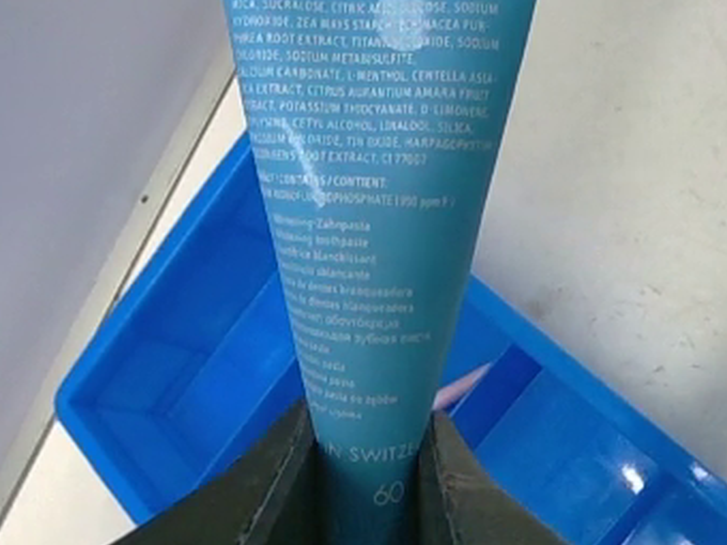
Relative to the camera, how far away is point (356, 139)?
0.360ft

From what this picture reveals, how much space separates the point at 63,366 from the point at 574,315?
357 millimetres

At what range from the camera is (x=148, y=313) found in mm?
452

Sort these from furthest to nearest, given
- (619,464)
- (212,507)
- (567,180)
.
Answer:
(567,180), (619,464), (212,507)

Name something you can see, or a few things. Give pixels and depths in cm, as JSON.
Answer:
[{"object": "toothpaste", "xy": [375, 127], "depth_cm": 10.9}, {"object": "blue bin", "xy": [180, 372], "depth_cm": 50.0}]

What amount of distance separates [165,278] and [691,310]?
26.5 centimetres

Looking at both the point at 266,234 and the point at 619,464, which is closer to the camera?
the point at 619,464

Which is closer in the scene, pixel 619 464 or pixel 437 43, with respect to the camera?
pixel 437 43

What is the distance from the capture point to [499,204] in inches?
17.87

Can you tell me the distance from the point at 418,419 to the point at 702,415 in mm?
306

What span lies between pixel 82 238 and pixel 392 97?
509 mm

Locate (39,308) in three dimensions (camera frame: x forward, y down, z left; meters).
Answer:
(0.576, 0.025, 0.218)

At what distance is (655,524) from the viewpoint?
14.65 inches

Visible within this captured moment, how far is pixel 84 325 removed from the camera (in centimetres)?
58.7

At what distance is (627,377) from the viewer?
40.0 cm

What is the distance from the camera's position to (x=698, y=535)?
1.190ft

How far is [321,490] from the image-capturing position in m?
0.10

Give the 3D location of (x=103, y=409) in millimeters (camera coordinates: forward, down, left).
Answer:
(468, 76, 144)
